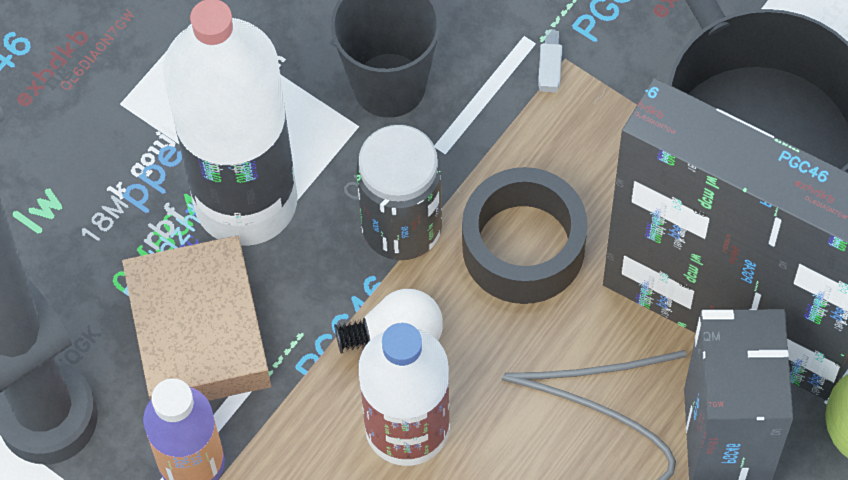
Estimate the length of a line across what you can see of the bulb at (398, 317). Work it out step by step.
Real size ≈ 8.7 cm
Opposite edges: (334, 326), (440, 312)
Size in pixels = sqrt((440 - 334)^2 + (326 - 312)^2) = 107 px
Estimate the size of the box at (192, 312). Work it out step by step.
Real size ≈ 12.7 cm
Opposite edges: (179, 248), (211, 399)
Size in pixels = sqrt((211 - 179)^2 + (399 - 248)^2) = 154 px
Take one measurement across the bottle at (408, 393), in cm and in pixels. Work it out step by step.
Real size ≈ 6.7 cm
Opposite edges: (361, 395), (448, 392)
Size in pixels = sqrt((448 - 361)^2 + (395 - 392)^2) = 87 px
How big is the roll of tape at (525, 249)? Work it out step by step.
Real size ≈ 11.2 cm
Opposite edges: (525, 167), (525, 303)
Size in pixels = 303 - 167 = 136 px
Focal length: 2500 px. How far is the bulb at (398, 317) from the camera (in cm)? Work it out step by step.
Depth = focal length * real size / size in pixels = 2500 * 8.7 / 107 = 203.3 cm
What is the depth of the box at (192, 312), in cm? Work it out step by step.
Depth = focal length * real size / size in pixels = 2500 * 12.7 / 154 = 206.2 cm
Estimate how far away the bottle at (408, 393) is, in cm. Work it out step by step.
Depth = focal length * real size / size in pixels = 2500 * 6.7 / 87 = 192.5 cm
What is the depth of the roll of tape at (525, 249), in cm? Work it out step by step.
Depth = focal length * real size / size in pixels = 2500 * 11.2 / 136 = 205.9 cm
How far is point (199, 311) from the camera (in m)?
2.028
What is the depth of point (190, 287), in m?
2.037
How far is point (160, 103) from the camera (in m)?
2.152
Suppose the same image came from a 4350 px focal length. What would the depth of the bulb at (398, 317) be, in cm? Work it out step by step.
Depth = focal length * real size / size in pixels = 4350 * 8.7 / 107 = 353.7 cm
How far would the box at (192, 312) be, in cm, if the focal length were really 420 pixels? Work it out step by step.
Depth = focal length * real size / size in pixels = 420 * 12.7 / 154 = 34.6 cm
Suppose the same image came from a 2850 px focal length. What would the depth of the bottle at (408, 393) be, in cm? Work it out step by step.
Depth = focal length * real size / size in pixels = 2850 * 6.7 / 87 = 219.5 cm
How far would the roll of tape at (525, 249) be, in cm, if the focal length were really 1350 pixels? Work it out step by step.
Depth = focal length * real size / size in pixels = 1350 * 11.2 / 136 = 111.2 cm
